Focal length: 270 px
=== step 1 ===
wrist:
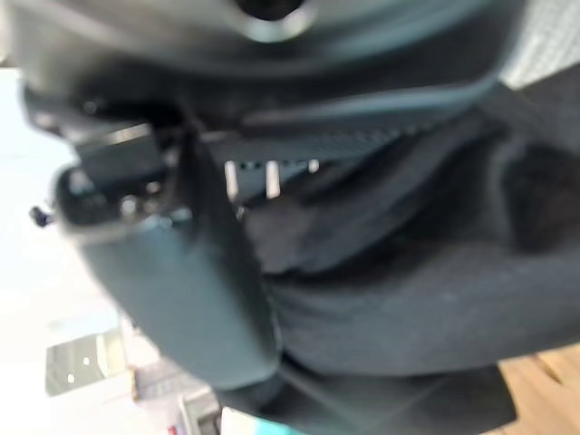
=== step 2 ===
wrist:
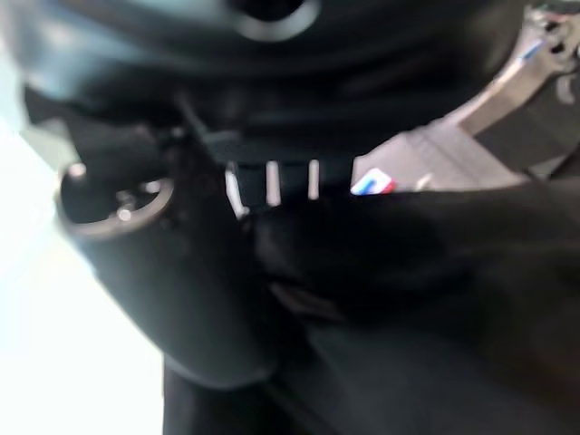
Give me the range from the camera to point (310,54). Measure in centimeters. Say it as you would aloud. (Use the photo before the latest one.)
five centimetres
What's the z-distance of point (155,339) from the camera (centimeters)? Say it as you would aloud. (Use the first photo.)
seven centimetres
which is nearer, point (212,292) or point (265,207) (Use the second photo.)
point (212,292)
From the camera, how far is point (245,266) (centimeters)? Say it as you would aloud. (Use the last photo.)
seven centimetres
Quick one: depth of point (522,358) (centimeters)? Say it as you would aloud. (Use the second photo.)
seven centimetres
